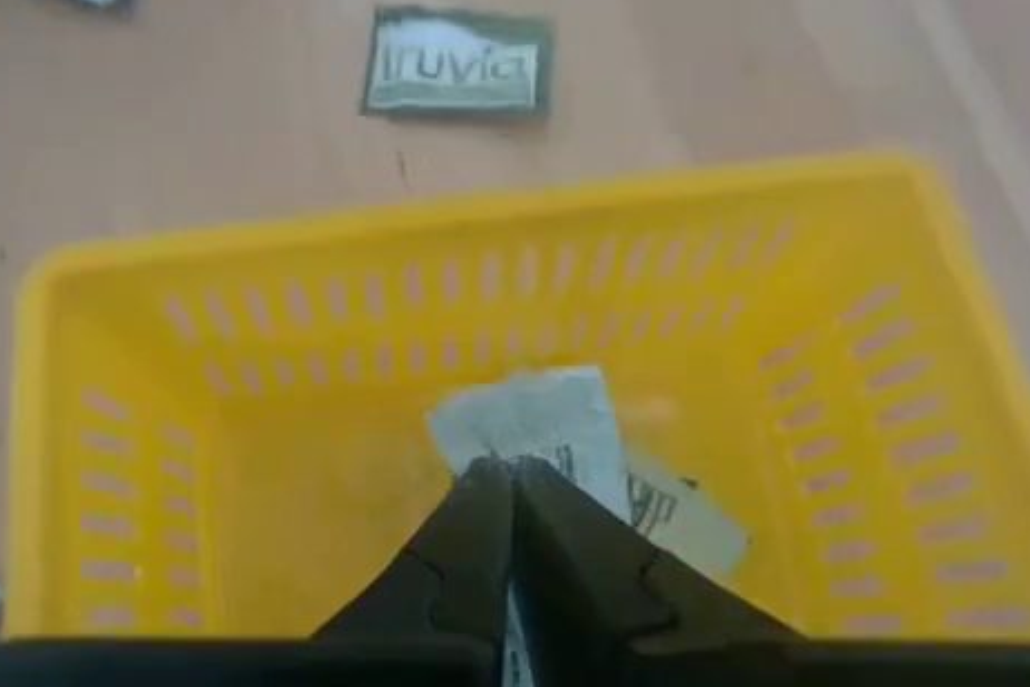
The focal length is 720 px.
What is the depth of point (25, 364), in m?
0.107
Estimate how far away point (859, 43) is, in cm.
20.4
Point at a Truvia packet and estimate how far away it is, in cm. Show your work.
Position in the image: (460, 61)
Opposite edges: (369, 60), (550, 64)
Size in pixels = sqrt((550 - 369)^2 + (64 - 60)^2) = 181 px
Actual size ≈ 5.0 cm
Depth = focal length * actual size / size in pixels = 720 * 5.0 / 181 = 19.9 cm
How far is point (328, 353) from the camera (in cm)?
14.2
